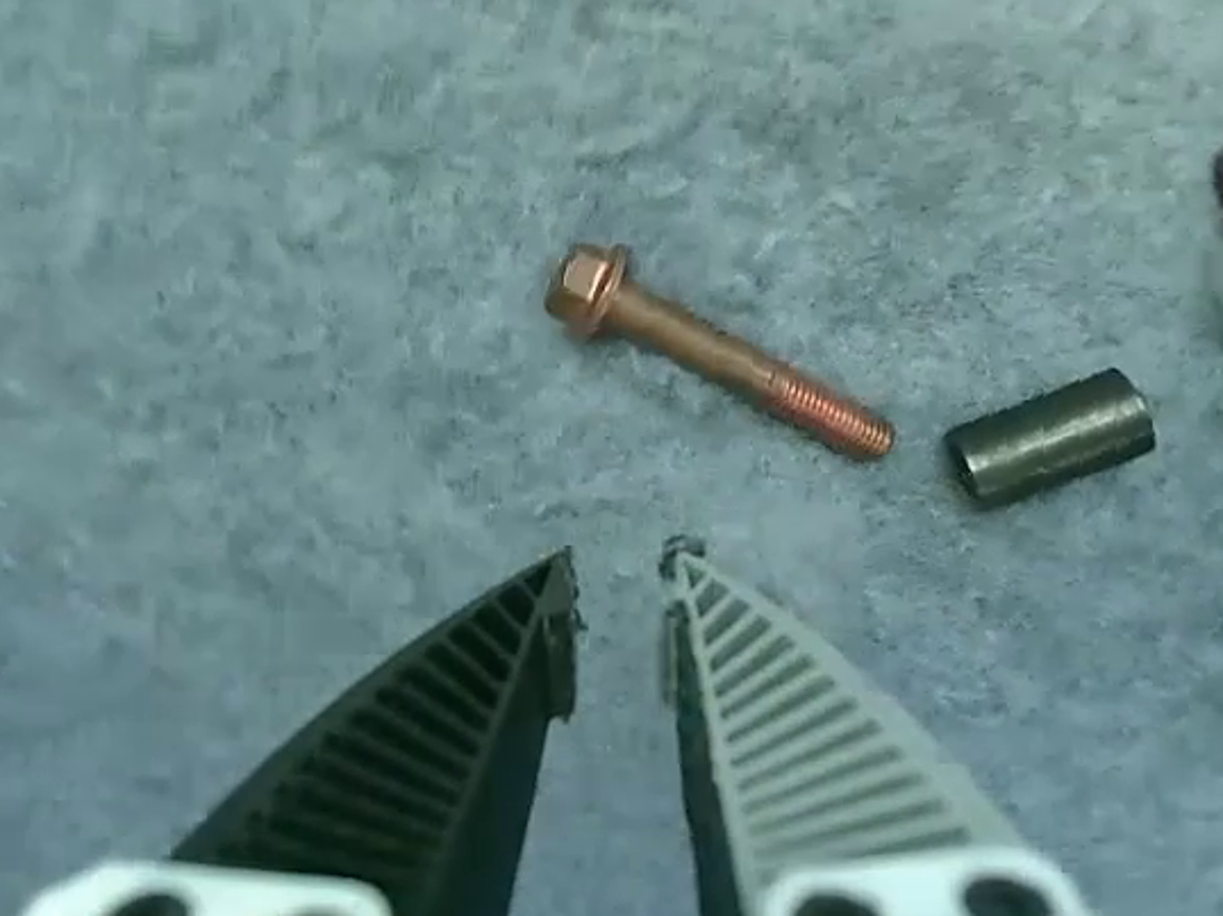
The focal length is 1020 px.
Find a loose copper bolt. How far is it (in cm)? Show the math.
Pixel: (710, 353)
Edge pixels: (559, 265), (847, 456)
Span in pixels = √((847 - 559)² + (456 - 265)²) = 346 px
Real span ≈ 7.0 cm
Depth = focal length · real span / span in pixels = 1020 · 7.0 / 346 = 20.6 cm
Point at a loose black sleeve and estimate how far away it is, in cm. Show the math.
Pixel: (1051, 437)
Edge pixels: (1035, 395), (1066, 478)
Span in pixels = √((1066 - 1035)² + (478 - 395)²) = 89 px
Real span ≈ 1.7 cm
Depth = focal length · real span / span in pixels = 1020 · 1.7 / 89 = 19.5 cm
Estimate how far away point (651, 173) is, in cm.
19.2
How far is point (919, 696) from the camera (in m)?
0.232
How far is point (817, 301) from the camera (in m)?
0.200
